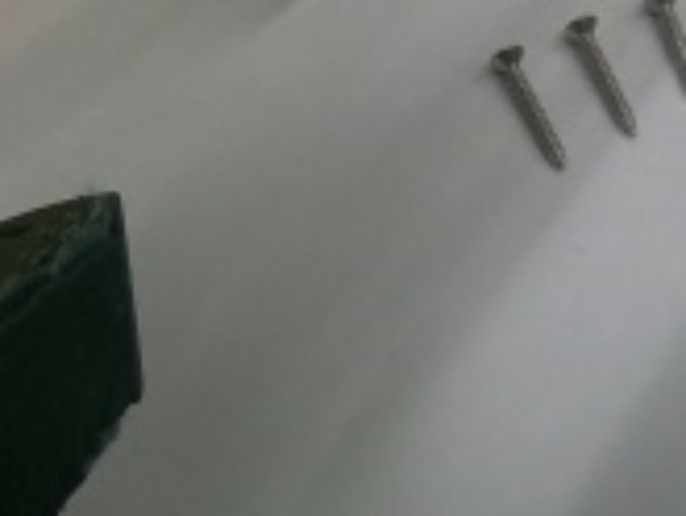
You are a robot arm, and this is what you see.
Find the distance between the surface at (563, 443) and the screws at (596, 68). Answer in centimetres. Answer in JSON. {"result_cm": 7.1}
Along the viewing direction, how far away is the screws at (596, 68)? Answer in centimetres. Answer in JSON. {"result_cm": 16.3}
How far is the surface at (496, 64) from the surface at (384, 81)? Answer in centimetres. Answer in JSON. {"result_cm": 2.1}
Can you estimate how far the surface at (139, 85) is from the surface at (525, 6)? Answer in centimetres. Answer in JSON. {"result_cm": 7.5}
Please compute the straight-line distance between the surface at (397, 264) and the surface at (251, 443). Answer in centimetres. Answer in JSON. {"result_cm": 3.6}
